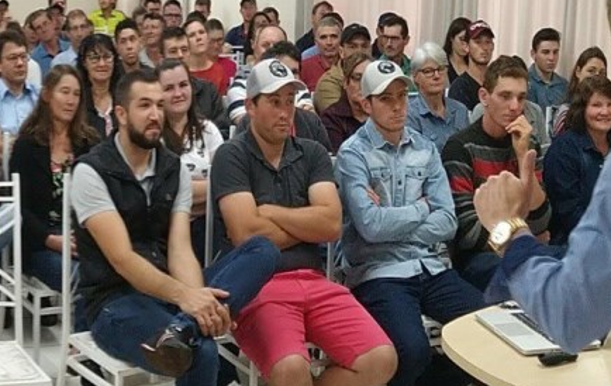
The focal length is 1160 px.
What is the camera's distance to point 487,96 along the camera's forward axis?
13.4ft

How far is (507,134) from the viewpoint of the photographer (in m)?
4.10

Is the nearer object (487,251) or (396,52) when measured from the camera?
(487,251)

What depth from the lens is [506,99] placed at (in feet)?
13.1

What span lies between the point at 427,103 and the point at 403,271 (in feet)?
3.89

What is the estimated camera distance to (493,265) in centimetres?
400

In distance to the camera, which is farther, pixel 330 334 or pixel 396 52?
pixel 396 52

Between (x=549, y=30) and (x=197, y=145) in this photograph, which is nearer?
(x=197, y=145)

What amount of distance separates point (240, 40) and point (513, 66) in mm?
6148

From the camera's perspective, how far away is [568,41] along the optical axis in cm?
692

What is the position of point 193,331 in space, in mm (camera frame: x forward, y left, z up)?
(3129, 302, -373)

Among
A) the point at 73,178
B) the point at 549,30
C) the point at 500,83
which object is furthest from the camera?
the point at 549,30

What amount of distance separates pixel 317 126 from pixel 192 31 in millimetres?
2277

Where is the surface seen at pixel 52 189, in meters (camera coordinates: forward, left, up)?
(4.11, 0.90, 0.01)

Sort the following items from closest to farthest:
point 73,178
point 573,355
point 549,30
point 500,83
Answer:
point 573,355, point 73,178, point 500,83, point 549,30

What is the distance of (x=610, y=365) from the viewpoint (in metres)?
2.45

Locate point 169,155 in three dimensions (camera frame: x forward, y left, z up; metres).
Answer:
(3.54, 0.42, 0.11)

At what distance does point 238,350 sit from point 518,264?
6.99 ft

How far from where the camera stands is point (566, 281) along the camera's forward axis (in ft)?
5.46

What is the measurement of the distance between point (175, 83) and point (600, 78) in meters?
1.60

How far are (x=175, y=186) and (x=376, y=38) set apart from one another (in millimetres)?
4286

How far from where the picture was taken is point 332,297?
358 centimetres

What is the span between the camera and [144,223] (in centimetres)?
348
